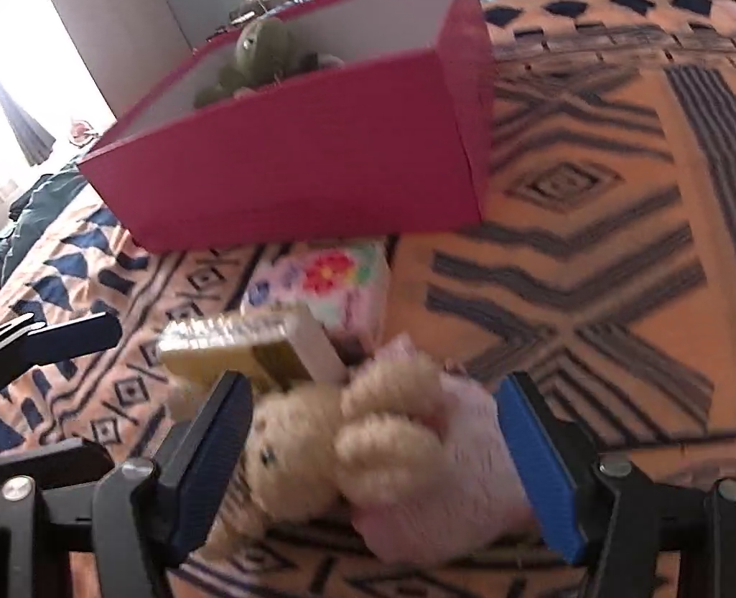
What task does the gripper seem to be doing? Picking up a tan stuffed toy
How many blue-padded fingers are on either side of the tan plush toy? There are two blue-padded fingers, one on each side of it.
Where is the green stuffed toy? The green stuffed toy is inside the large pink box.
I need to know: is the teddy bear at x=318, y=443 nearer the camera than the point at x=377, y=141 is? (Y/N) Y.
